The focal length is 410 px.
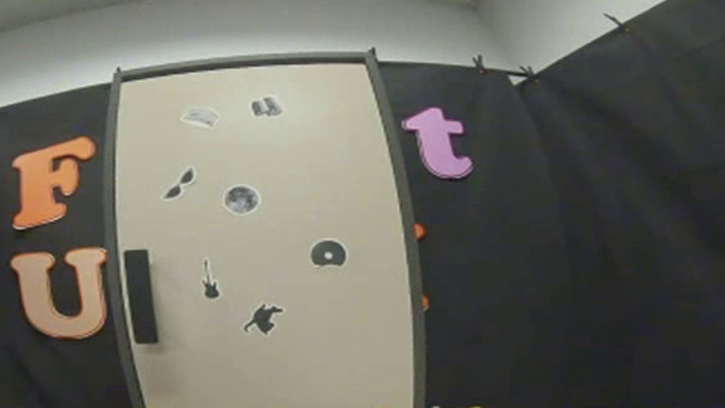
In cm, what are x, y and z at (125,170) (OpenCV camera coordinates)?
(-29.9, -5.9, 45.2)

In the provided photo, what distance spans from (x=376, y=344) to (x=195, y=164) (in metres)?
0.341

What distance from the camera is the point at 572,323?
3.741ft

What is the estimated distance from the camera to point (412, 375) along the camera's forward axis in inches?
18.35

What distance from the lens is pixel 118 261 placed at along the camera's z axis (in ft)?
1.378

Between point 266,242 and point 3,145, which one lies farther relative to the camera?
point 3,145

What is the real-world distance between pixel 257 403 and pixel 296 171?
33.1 cm

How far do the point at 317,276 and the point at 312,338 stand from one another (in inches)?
3.35

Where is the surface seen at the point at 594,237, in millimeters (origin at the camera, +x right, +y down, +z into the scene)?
(738, 82, 1115)

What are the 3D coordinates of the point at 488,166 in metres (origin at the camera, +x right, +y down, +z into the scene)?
(0.411, -0.144, 1.256)

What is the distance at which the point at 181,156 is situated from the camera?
46.9 cm

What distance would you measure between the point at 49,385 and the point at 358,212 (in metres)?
1.018

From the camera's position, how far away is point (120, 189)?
445 millimetres

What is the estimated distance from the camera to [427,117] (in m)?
1.268

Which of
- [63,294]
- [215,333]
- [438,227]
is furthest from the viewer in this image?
[438,227]

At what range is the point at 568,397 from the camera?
107.9 cm

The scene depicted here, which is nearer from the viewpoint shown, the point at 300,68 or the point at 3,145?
the point at 300,68

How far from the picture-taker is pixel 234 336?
43.1cm

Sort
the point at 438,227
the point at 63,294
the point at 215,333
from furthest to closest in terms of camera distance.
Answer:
the point at 438,227, the point at 63,294, the point at 215,333

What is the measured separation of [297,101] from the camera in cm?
52.3

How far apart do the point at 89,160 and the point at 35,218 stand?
24.5 cm

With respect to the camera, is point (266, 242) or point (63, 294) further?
point (63, 294)

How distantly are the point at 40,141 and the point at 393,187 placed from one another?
107.0 cm
